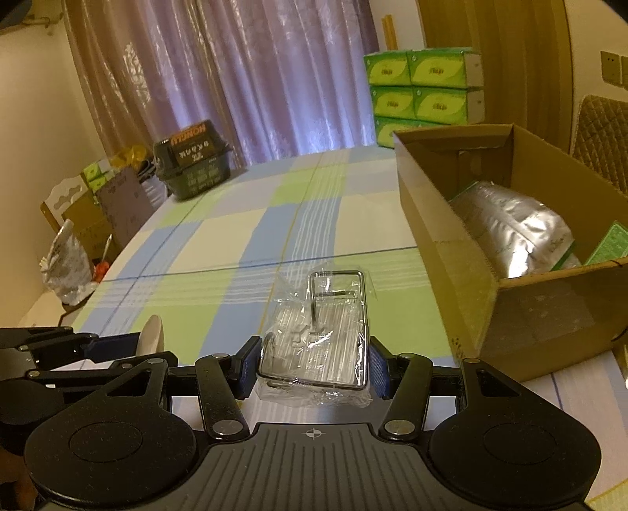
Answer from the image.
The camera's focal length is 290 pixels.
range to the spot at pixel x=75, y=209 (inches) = 39.5
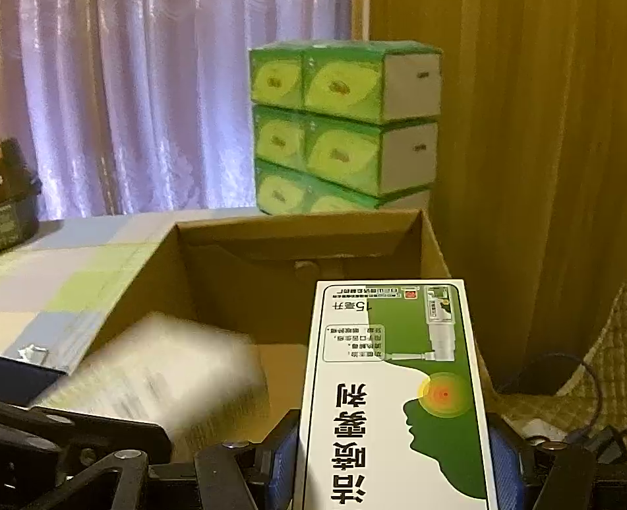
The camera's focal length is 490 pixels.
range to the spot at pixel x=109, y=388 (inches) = 6.6
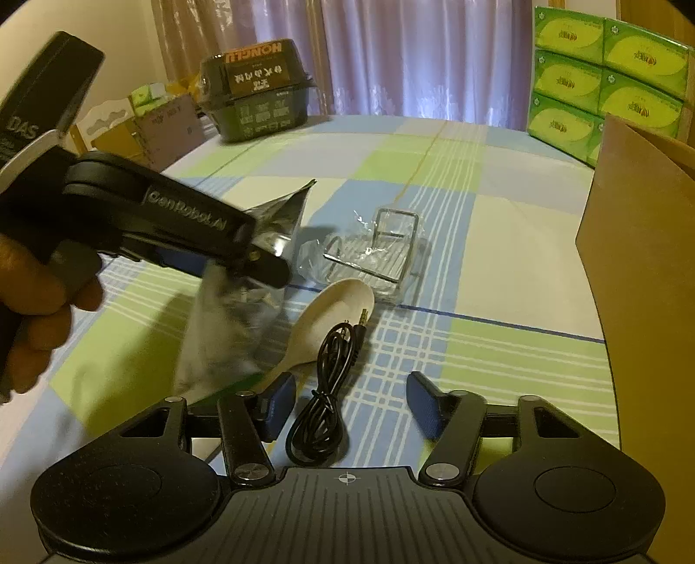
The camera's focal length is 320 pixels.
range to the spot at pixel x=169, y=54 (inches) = 47.7
